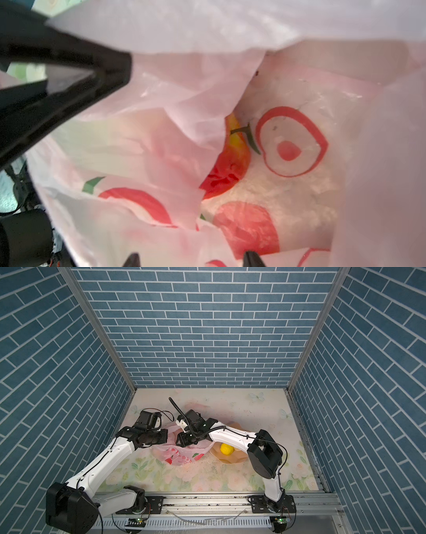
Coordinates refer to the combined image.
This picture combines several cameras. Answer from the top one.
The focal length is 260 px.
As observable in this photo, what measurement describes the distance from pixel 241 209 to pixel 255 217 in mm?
13

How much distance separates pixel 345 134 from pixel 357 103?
0.02m

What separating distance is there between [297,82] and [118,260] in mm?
165

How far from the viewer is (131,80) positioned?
0.316ft

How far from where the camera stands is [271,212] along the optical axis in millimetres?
210

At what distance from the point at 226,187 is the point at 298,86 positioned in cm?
8.8

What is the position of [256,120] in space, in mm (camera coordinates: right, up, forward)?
(33, 10, 213)

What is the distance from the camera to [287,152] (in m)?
0.20

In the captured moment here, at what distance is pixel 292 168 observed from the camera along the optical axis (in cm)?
20.3

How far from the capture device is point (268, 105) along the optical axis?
8.23 inches

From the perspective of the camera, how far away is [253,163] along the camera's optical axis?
0.707 ft

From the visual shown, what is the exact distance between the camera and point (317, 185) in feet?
0.64

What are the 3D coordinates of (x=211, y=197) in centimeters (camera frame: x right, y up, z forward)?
(-0.3, -5.0, 23.1)

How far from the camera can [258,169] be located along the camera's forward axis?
0.21m

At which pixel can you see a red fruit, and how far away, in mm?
(230, 161), 204 mm
